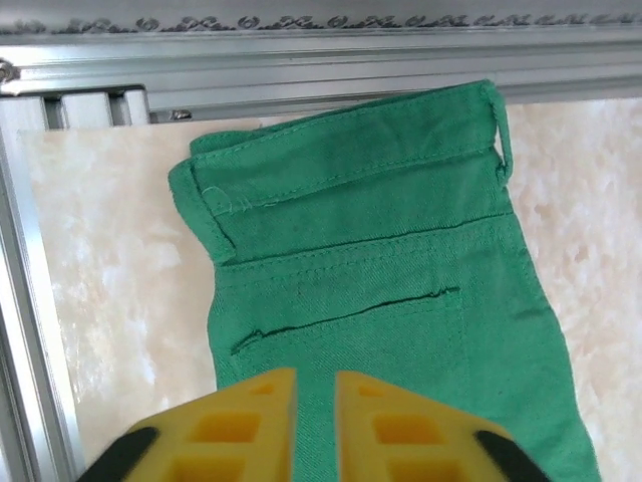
Q: Quick one: depth of the surface at (319, 433) in centimeters? No need to be exact. Format: JSON
A: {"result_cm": 21}
Q: Checking: how far is the surface at (82, 374) from my camera right now in centimeters? No need to be exact. Format: JSON
A: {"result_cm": 19}
Q: Looking at this photo, what's the depth of the surface at (196, 205) in centimeters? No need to be exact. Format: JSON
A: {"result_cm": 19}
Q: What is the distance between the camera and the surface at (301, 135) in centimeters? No need to be exact. Format: JSON
A: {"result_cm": 21}
Q: camera to the surface at (259, 317) distance pls
I need it in centimeters. No need to be exact. Format: JSON
A: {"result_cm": 20}
Q: How far off is the surface at (232, 70) from whoever took this picture in centimeters? No need to be exact. Format: JSON
A: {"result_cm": 22}
Q: Give me the range from the camera to the surface at (60, 342). I need it in centimeters. No need to be exact. Format: JSON
A: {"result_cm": 19}
Q: Measure the straight-line distance from the surface at (301, 135) to the surface at (196, 205). I need it in centimeters. No need to be exact. Format: JSON
A: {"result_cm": 6}
